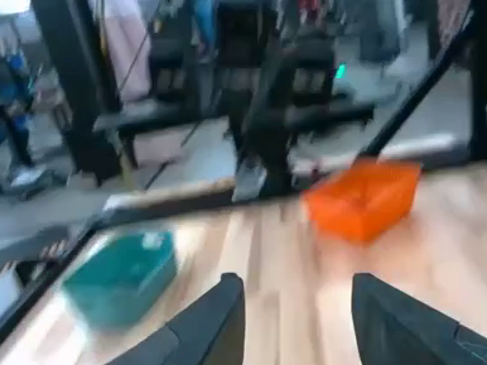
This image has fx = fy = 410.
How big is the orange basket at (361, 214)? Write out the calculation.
Actual size ≈ 17.1 cm
Edges: (319, 228), (420, 169)
Size in the image = √((420 − 319)² + (228 − 169)²) = 117 px
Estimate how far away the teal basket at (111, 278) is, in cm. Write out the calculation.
Actual size ≈ 15.5 cm
Edges: (82, 315), (172, 240)
Size in the image = √((172 − 82)² + (315 − 240)²) = 117 px
Distance from the camera = focal length × actual size / size in the image = 410 × 15.5 / 117 = 54.3 cm
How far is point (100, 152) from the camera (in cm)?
360.9
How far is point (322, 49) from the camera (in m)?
0.393
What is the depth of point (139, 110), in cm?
112.1
